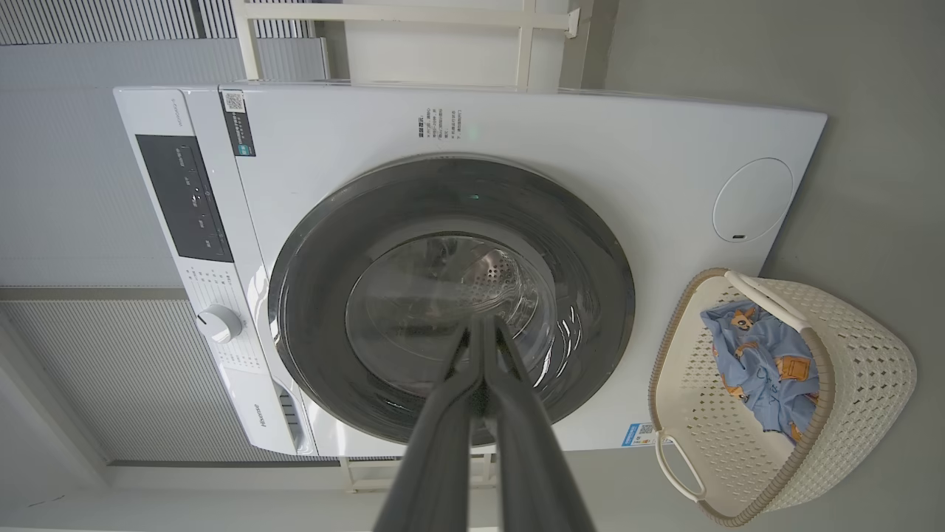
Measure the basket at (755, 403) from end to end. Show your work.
Actual span ≈ 29.3 cm
Edges: (689, 498), (831, 296)
Span in the image = √((831 - 689)² + (498 - 296)²) = 247 px
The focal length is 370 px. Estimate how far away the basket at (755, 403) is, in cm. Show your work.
Depth = focal length × actual span / span in the image = 370 × 29.3 / 247 = 43.9 cm
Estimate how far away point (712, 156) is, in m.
0.406
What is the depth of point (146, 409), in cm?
205.3
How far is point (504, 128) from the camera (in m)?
0.379
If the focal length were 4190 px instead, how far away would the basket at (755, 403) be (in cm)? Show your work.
Depth = focal length × actual span / span in the image = 4190 × 29.3 / 247 = 497.0 cm
